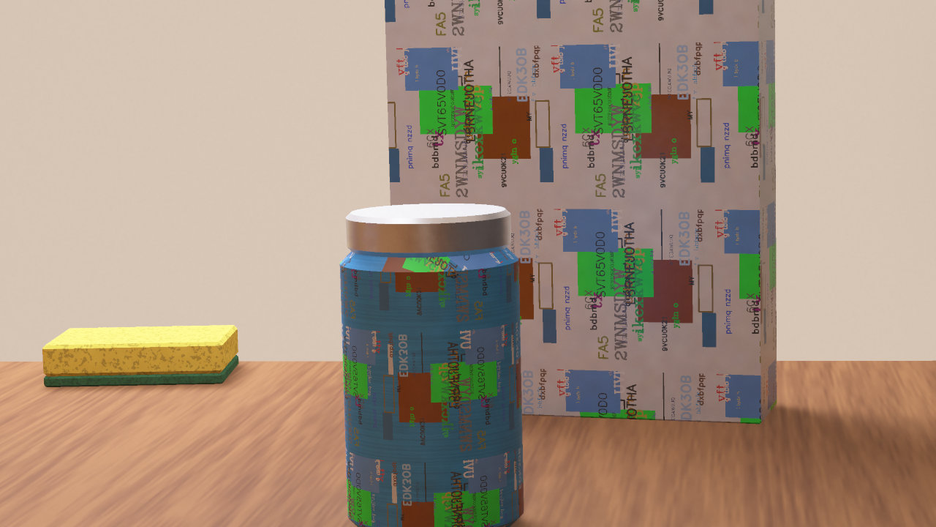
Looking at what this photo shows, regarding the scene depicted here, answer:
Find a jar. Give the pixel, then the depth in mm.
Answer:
(432, 367), 754 mm

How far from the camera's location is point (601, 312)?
3.283 feet

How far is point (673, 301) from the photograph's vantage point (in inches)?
38.94

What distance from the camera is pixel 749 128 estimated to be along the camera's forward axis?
967 millimetres

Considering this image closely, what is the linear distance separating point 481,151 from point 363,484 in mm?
280

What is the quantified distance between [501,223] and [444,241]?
27mm

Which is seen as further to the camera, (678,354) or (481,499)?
(678,354)

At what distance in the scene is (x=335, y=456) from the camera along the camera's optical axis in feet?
3.06

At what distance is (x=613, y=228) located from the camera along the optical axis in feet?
3.26

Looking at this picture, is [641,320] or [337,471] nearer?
[337,471]

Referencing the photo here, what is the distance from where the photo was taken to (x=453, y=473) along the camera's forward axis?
2.494ft

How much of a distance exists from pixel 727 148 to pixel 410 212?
0.816ft

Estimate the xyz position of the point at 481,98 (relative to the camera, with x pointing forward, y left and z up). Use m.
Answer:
(1.006, -0.007, 0.084)

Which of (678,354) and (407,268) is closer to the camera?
(407,268)

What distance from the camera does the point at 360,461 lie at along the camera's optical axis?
30.46 inches

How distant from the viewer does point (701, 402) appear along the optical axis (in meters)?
0.99

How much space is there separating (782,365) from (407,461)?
1.441 feet

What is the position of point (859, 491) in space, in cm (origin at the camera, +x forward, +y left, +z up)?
(84.0, -16.6, -9.6)
